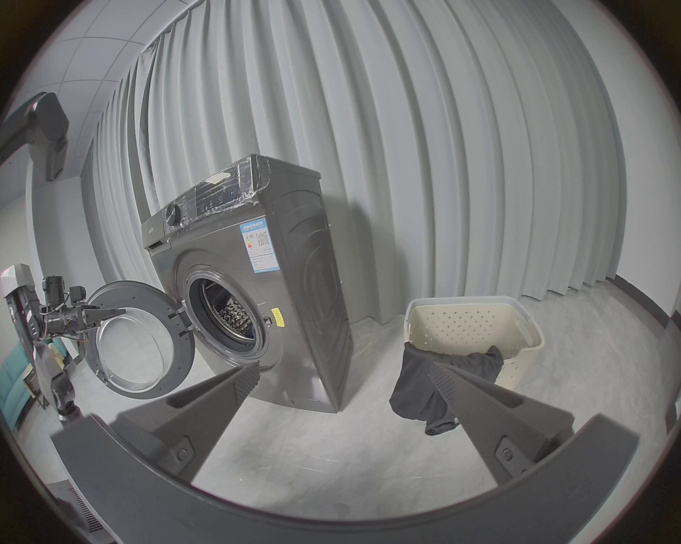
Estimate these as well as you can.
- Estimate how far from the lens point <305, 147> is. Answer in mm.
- 744 millimetres
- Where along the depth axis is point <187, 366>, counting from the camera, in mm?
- 529 millimetres
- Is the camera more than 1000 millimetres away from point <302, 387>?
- no
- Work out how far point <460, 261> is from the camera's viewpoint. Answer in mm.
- 805 millimetres
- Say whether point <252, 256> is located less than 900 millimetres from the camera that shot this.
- yes
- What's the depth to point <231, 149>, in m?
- 0.823 metres
